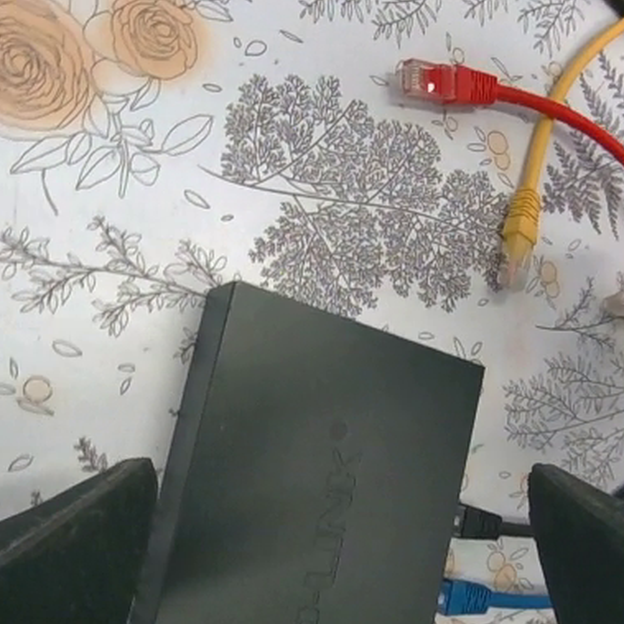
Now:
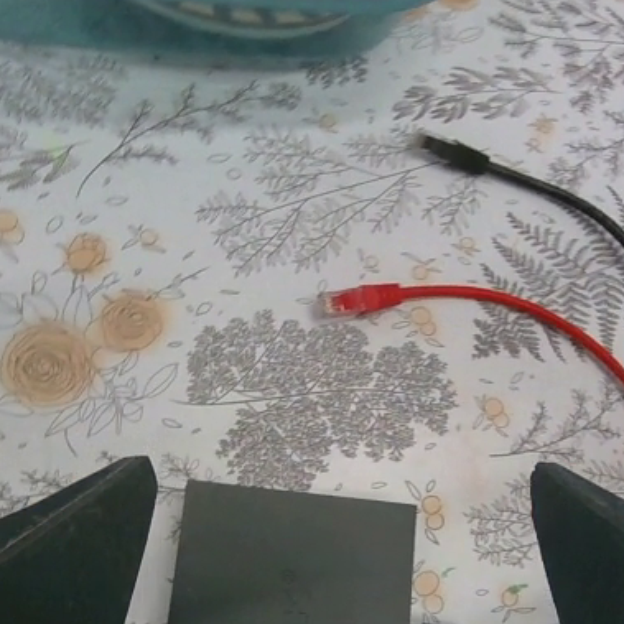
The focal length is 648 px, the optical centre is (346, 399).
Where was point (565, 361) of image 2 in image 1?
[618, 239]
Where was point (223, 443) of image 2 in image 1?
[259, 243]
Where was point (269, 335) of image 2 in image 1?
[332, 112]
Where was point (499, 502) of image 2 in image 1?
[535, 380]
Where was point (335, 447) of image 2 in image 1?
[387, 279]
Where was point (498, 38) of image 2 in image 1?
out of view
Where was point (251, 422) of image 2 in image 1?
[296, 223]
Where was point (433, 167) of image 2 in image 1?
out of view
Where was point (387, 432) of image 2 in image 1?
[444, 274]
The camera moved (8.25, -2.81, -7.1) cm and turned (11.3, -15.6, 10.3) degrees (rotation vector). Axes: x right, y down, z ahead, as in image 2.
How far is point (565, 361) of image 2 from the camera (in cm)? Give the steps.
Match in image 1: (618, 239)
Lens distortion: small
With the camera's turn undone = (618, 239) rotated by (-11.3, 15.6, -10.3) degrees = (813, 287)
Parallax in x = 813 - 565 = 248 px
Pixels from centre = 813 - 346 = 467 px
Depth = (focal length * move right - pixels from centre * move ahead) / parallax = (648 * 8.25 - 467 * (-7.1)) / 248 = (5346 - (-3315.7)) / 248 = 8661.7 / 248 = 34.9 cm
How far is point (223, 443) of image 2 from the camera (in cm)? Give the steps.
Match in image 1: (259, 243)
Lens distortion: small
With the camera's turn undone = (259, 243) rotated by (-11.3, 15.6, -10.3) degrees = (422, 376)
Parallax in x = 422 - 223 = 199 px
Pixels from centre = 422 - 346 = 76 px
Depth = (focal length * move right - pixels from centre * move ahead) / parallax = (648 * 8.25 - 76 * (-7.1)) / 199 = (5346 - (-539.6)) / 199 = 5885.6 / 199 = 29.6 cm
